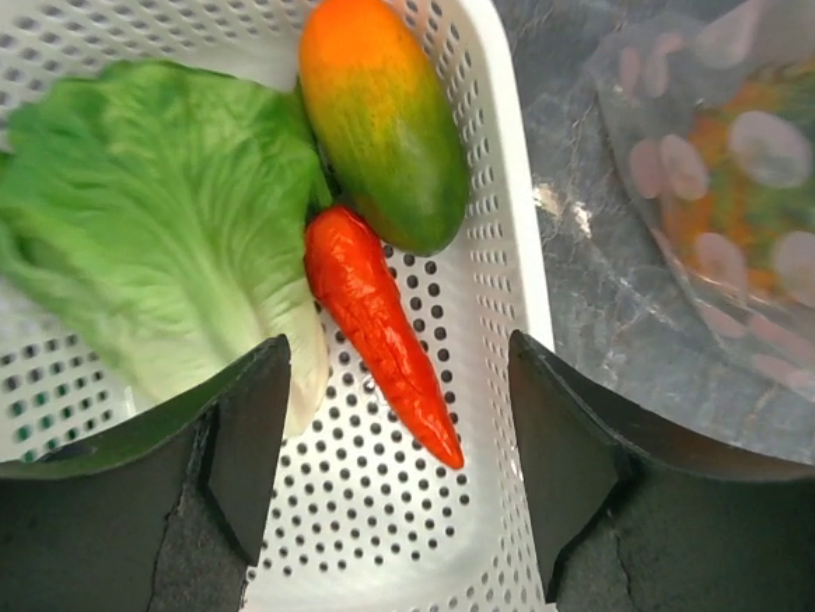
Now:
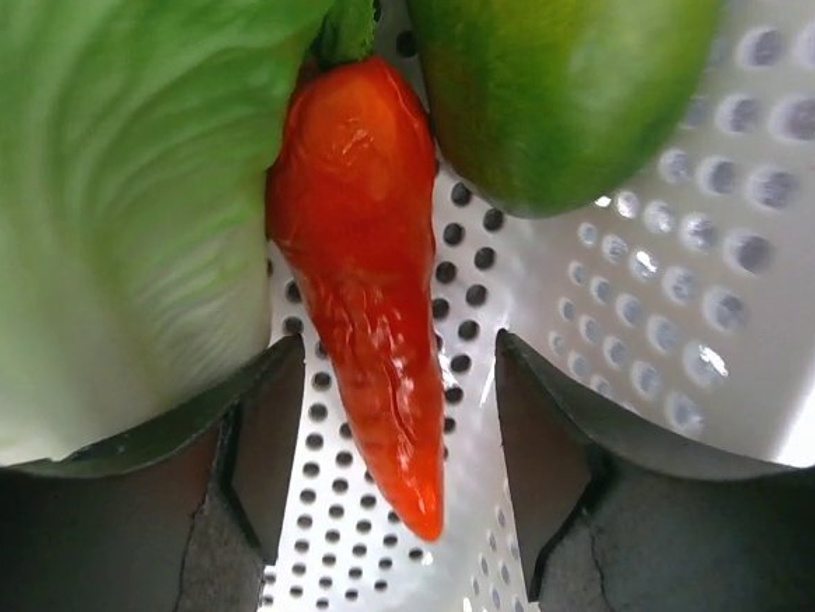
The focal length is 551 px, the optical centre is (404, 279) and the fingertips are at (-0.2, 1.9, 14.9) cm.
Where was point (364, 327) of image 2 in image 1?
[369, 328]
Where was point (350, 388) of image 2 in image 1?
[372, 364]
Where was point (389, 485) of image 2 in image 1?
[415, 425]
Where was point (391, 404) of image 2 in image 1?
[398, 370]
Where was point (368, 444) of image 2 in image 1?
[393, 398]
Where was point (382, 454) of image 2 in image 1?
[404, 404]
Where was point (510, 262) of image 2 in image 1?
[448, 288]
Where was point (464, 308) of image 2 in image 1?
[433, 321]
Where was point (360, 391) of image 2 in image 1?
[378, 365]
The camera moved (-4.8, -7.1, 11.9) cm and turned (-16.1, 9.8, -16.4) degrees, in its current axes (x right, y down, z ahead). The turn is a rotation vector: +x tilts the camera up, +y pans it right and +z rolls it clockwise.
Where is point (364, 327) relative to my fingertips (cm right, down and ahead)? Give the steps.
Match in image 1: (369, 328)
Lens distortion: small
Without the rotation = (369, 328) rotated by (16.1, -9.8, 16.4) degrees = (281, 146)
Disparity in y = 146 - 327 = -181 px
Pixels from centre = 146 - 279 = -133 px
Depth = (focal length * move down - pixels from centre * move ahead) / disparity = (551 * (-7.1) - (-133) * 11.9) / (-181) = (-3912.1 - (-1582.7)) / (-181) = -2329.4 / (-181) = 12.9 cm
Right of the camera = (x - centre x) * depth / focal length = (364 - 404) * 12.9 / 551 = -0.9 cm
Down from the camera = (y - centre y) * depth / focal length = (327 - 279) * 12.9 / 551 = 1.1 cm
Offset = (right, down, depth) - fingertips = (-0.9, 1.1, 12.9) - (-0.2, 1.9, 14.9) = (-0.7, -0.8, -2.0) cm
If I closed now, would that point be between the fingertips? no
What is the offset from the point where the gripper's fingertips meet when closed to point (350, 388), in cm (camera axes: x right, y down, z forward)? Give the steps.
Match in image 1: (372, 364)
Lens distortion: small
Without the rotation = (372, 364) rotated by (16.1, -9.8, 16.4) degrees = (275, 183)
Disparity in y = 183 - 388 = -205 px
Pixels from centre = 183 - 279 = -96 px
Depth = (focal length * move down - pixels from centre * move ahead) / disparity = (551 * (-7.1) - (-96) * 11.9) / (-205) = (-3912.1 - (-1142.4)) / (-205) = -2769.7 / (-205) = 13.5 cm
Right of the camera = (x - centre x) * depth / focal length = (350 - 404) * 13.5 / 551 = -1.3 cm
Down from the camera = (y - centre y) * depth / focal length = (388 - 279) * 13.5 / 551 = 2.7 cm
Offset = (right, down, depth) - fingertips = (-1.3, 2.7, 13.5) - (-0.2, 1.9, 14.9) = (-1.1, 0.8, -1.4) cm
If I closed now, would that point be between the fingertips? yes
